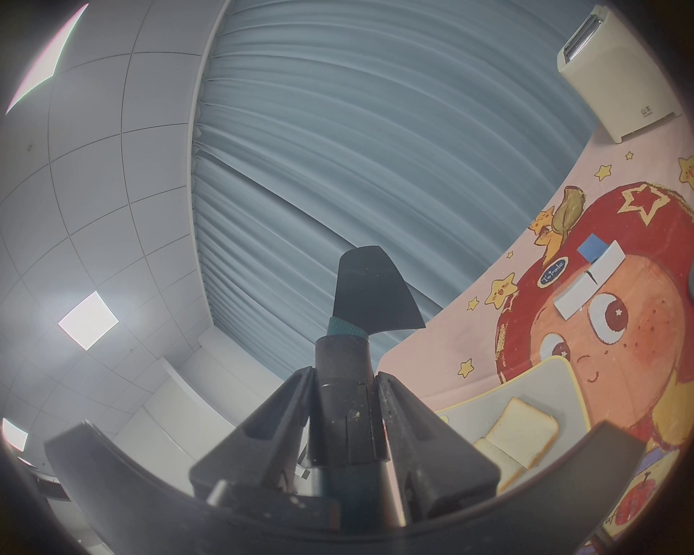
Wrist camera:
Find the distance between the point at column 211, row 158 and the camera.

1178mm.

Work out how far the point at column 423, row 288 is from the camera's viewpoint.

967mm.

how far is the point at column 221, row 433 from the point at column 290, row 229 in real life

3234mm.

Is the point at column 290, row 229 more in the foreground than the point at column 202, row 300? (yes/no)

Yes.

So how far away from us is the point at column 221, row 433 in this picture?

2009mm.

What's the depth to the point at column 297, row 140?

873mm.

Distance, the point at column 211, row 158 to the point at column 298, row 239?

1096mm.

